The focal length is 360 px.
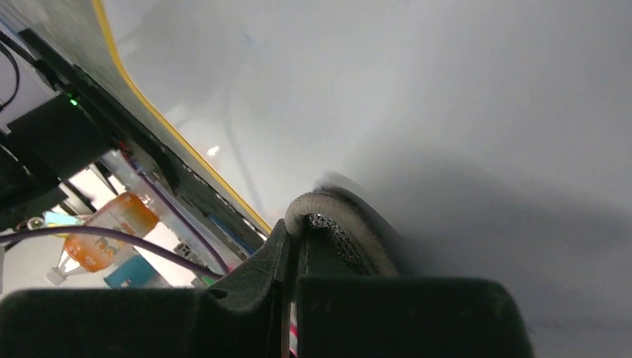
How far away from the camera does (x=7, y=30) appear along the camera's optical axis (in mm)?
403

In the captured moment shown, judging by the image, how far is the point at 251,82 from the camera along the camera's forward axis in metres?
0.111

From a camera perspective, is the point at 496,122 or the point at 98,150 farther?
the point at 98,150

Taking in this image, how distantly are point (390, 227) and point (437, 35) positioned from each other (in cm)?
6.6

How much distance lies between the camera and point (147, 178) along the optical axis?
0.417 meters

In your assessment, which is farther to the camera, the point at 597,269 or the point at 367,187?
the point at 367,187

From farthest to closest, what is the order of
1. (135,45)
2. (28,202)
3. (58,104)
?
(58,104) > (28,202) > (135,45)

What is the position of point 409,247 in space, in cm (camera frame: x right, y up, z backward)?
(2.9, -2.2, -11.3)

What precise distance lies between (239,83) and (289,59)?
0.108ft

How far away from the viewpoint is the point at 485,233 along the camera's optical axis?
8.3 centimetres

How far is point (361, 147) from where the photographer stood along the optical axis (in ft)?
0.310

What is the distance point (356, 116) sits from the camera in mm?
87

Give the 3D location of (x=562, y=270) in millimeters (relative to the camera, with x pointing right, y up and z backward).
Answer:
(52, -19, -75)

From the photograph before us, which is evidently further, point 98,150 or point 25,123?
point 98,150

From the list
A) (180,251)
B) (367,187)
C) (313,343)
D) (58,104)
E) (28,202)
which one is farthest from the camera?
(180,251)

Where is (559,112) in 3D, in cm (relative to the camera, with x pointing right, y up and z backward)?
(3.7, 1.0, -5.4)

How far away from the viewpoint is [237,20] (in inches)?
3.73

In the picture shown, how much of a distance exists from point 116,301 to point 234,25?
3.28 inches

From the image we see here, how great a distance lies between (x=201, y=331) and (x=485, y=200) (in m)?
0.064

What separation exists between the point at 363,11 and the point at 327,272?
2.27 inches

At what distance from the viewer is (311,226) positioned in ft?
0.415

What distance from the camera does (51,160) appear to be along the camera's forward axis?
0.952ft

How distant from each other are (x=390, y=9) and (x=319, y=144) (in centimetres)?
5.1
